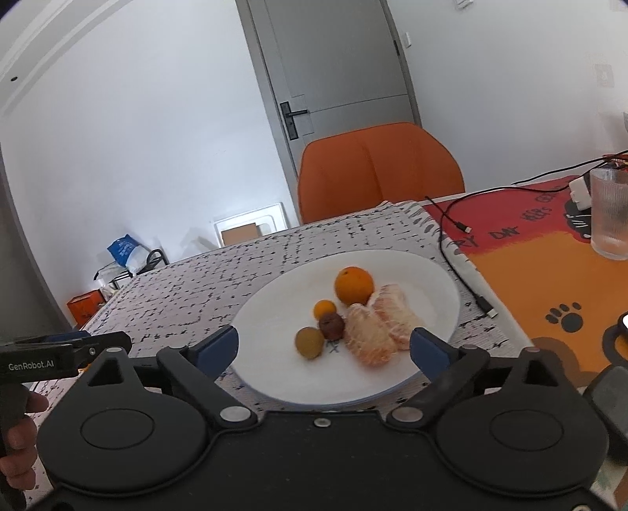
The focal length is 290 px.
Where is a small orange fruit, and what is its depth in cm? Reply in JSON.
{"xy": [354, 286], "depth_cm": 28.1}
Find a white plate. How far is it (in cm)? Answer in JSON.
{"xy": [269, 363], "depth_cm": 23.7}
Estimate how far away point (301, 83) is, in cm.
147.4
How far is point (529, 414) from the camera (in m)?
0.047
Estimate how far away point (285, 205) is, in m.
1.785
